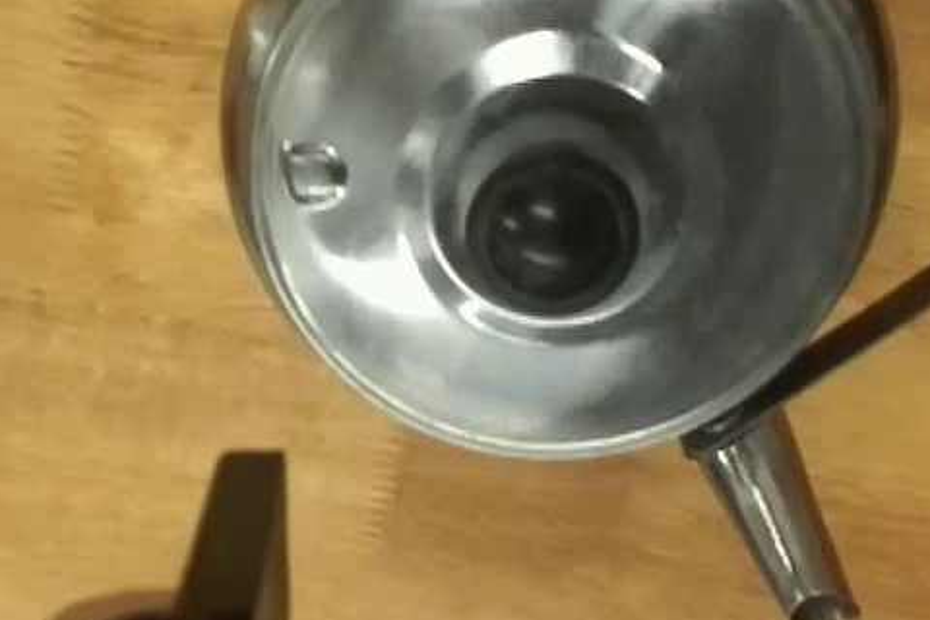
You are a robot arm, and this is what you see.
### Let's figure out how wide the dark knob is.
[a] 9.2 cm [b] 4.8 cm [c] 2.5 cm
c

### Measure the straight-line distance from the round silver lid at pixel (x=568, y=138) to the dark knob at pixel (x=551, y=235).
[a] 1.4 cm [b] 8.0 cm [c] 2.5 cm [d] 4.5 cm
a

